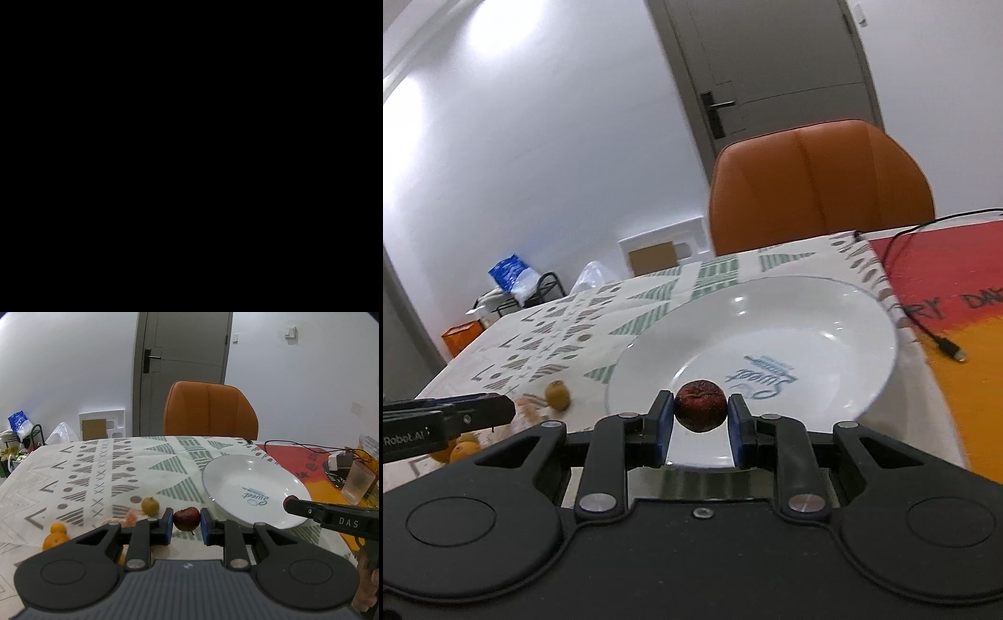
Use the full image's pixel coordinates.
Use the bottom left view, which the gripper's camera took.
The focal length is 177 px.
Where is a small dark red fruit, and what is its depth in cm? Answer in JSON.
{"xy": [186, 518], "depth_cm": 12.8}
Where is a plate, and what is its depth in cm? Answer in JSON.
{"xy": [236, 482], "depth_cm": 32.7}
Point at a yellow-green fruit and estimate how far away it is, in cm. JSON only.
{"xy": [150, 506], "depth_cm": 23.6}
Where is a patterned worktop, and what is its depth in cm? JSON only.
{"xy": [95, 473], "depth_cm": 30.9}
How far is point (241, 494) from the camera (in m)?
0.299
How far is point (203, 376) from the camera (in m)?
1.491
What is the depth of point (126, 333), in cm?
109.2
